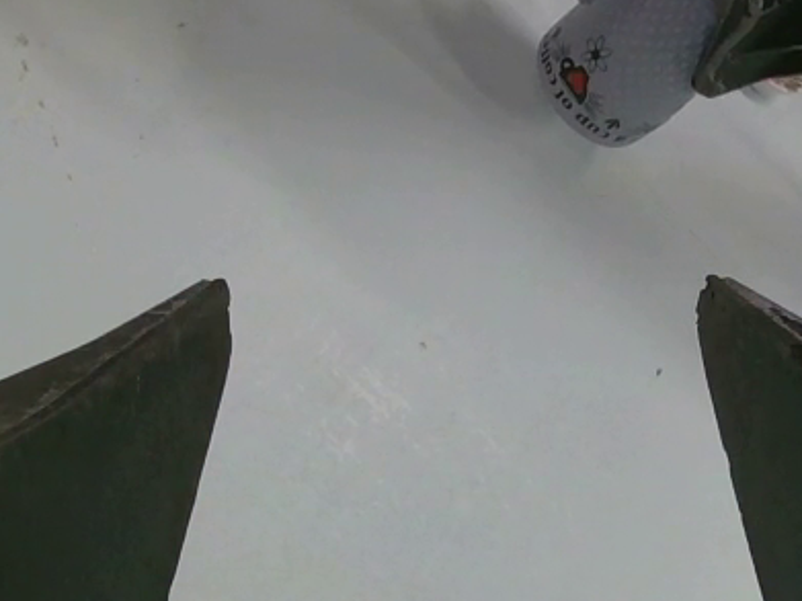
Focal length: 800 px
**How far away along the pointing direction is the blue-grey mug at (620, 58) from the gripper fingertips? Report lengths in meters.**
roughly 0.182 m

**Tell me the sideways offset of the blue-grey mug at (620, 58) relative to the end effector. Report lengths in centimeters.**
right: 6.4 cm

